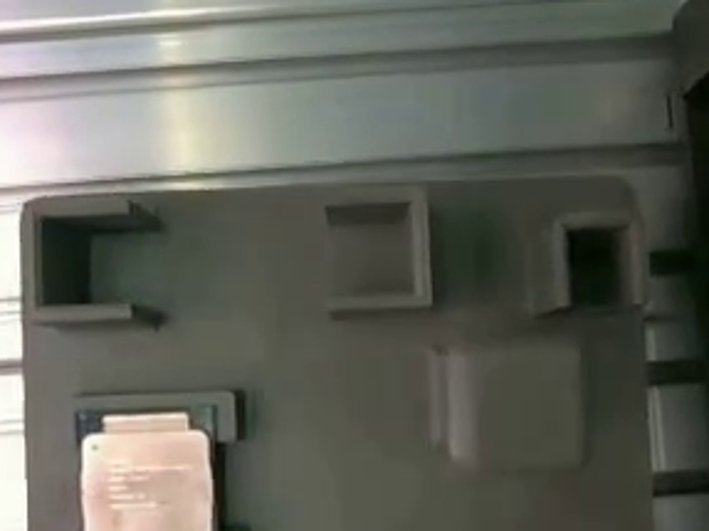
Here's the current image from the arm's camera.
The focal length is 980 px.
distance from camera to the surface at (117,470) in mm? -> 322 millimeters
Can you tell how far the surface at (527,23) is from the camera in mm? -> 361 millimeters
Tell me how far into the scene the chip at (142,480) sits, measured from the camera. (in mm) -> 322 millimeters
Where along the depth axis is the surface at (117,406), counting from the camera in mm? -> 328 millimeters
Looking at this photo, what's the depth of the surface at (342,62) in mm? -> 360 millimeters
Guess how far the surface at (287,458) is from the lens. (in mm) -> 337 millimeters
